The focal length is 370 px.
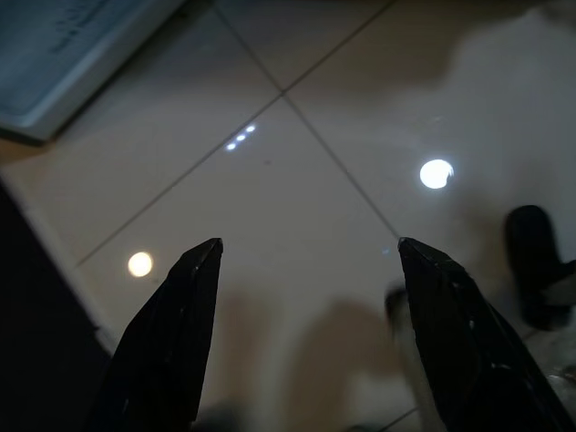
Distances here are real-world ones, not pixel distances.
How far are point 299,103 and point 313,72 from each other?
0.179 ft

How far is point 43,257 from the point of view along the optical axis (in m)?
0.701

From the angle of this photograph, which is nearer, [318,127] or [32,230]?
[318,127]

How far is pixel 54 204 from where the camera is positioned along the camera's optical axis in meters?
0.712

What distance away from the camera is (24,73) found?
574mm

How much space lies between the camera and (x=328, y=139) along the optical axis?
60.0cm

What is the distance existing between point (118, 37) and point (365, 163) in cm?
45.0

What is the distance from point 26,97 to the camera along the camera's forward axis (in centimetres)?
61.2

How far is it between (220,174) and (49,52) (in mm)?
311

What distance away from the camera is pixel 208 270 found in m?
0.099

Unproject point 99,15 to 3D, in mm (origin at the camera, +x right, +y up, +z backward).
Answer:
(-288, 307, -573)

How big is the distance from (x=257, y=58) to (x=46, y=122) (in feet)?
1.277

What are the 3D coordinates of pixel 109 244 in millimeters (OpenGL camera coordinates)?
(-322, -52, -678)

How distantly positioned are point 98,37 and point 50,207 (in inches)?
12.86

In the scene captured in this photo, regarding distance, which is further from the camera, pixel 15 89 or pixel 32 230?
pixel 32 230

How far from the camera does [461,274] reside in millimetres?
85

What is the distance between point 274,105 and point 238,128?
74mm

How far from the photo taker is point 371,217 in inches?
22.96

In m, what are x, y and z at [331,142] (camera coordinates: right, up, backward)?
(0.069, 0.118, -0.599)

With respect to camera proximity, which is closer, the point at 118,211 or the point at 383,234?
the point at 383,234

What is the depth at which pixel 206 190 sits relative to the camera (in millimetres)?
646
